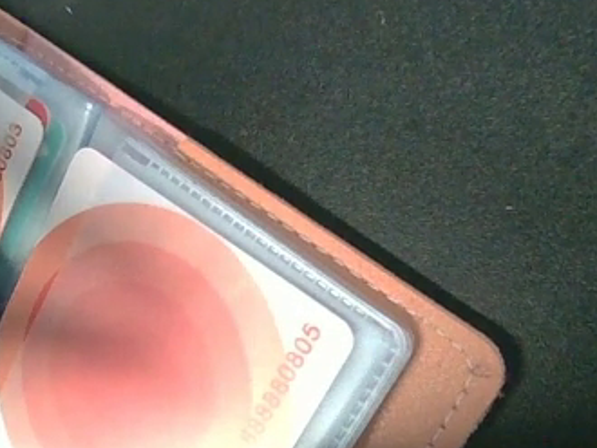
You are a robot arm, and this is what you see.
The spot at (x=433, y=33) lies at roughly 9.6 centimeters from the camera.
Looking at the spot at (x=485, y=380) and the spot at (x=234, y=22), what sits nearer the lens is the spot at (x=485, y=380).
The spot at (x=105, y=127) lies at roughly 11.2 centimeters from the camera.
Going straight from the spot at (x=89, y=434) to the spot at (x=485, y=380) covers 6.1 centimeters.
